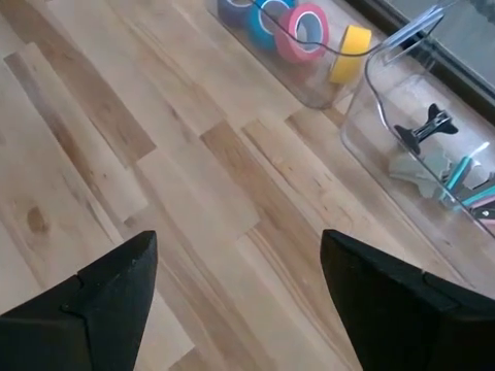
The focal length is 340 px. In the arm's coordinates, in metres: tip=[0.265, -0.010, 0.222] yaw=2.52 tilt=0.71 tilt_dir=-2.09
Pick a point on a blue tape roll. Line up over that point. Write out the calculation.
Blue tape roll: pixel (260, 40)
Where the gripper would land: (242, 285)
Offset right in the image ≈ 0.029 m
Offset up in the image ≈ 0.283 m
Image right, in the arm's axes = (cos(yaw), sin(yaw)) = (cos(2.52), sin(2.52)) = (-0.813, 0.582)
Image up, in the arm's axes = (-sin(yaw), cos(yaw)) = (-0.582, -0.813)
Move = offset right × image right + offset up × image up = 0.029 × (-0.813, 0.582) + 0.283 × (-0.582, -0.813) = (-0.188, -0.213) m
New position = tip + move = (0.265, -0.010) + (-0.188, -0.213) = (0.077, -0.223) m
Distance to move = √((-0.188)² + (-0.213)²) = 0.284 m
Already lined up (within 0.02 m)? 0.284 ≥ 0.02, so no
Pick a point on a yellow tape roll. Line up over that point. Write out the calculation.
Yellow tape roll: pixel (356, 39)
Where the gripper would land: (242, 285)
Offset right in the image ≈ 0.125 m
Offset up in the image ≈ 0.242 m
Image right, in the arm's axes = (cos(yaw), sin(yaw)) = (cos(2.52), sin(2.52)) = (-0.813, 0.582)
Image up, in the arm's axes = (-sin(yaw), cos(yaw)) = (-0.582, -0.813)
Move = offset right × image right + offset up × image up = 0.125 × (-0.813, 0.582) + 0.242 × (-0.582, -0.813) = (-0.242, -0.124) m
New position = tip + move = (0.265, -0.010) + (-0.242, -0.124) = (0.023, -0.134) m
Distance to move = √((-0.242)² + (-0.124)²) = 0.272 m
Already lined up (within 0.02 m)? 0.272 ≥ 0.02, so no
